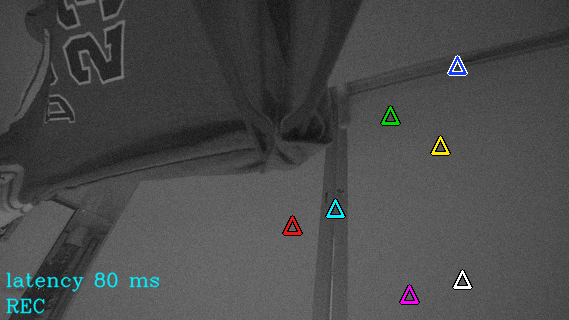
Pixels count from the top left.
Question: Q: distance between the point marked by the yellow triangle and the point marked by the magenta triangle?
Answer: Roughly 373 mm.

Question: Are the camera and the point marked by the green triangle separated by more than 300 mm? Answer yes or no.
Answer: Yes.

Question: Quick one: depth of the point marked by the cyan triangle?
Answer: Roughly 585 mm.

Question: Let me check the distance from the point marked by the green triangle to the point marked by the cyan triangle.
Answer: Roughly 349 mm.

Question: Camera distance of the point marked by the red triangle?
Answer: Roughly 614 mm.

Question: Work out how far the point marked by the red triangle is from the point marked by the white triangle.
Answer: Roughly 387 mm.

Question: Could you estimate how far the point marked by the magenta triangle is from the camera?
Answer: Roughly 416 mm.

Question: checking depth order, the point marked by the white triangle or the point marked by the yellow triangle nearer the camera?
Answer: The point marked by the white triangle.

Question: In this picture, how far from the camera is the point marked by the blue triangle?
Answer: Roughly 655 mm.

